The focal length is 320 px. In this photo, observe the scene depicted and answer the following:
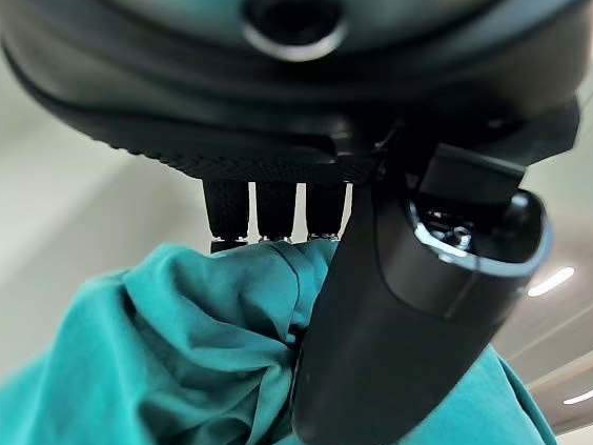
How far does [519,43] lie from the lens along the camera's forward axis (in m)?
0.049

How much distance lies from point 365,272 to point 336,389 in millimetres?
32

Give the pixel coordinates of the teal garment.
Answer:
(183, 380)

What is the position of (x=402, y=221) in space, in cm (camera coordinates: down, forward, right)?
(0.0, 6.0, 2.0)

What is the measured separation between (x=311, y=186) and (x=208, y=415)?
0.087m

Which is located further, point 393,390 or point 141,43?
point 393,390

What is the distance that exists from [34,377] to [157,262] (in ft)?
0.173

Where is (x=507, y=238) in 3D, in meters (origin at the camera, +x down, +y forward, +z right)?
(0.003, 0.062, 0.041)

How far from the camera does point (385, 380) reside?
0.071 meters

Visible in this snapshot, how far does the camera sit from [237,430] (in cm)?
8.7

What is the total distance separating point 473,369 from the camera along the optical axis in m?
0.110

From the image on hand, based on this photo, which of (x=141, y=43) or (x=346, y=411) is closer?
(x=141, y=43)

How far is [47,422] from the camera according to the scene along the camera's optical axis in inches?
3.35

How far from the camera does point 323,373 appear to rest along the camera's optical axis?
7.9 cm

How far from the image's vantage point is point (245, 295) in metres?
0.095

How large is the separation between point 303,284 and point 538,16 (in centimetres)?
8.1

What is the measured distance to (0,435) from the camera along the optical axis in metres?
0.085

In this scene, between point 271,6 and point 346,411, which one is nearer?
point 271,6
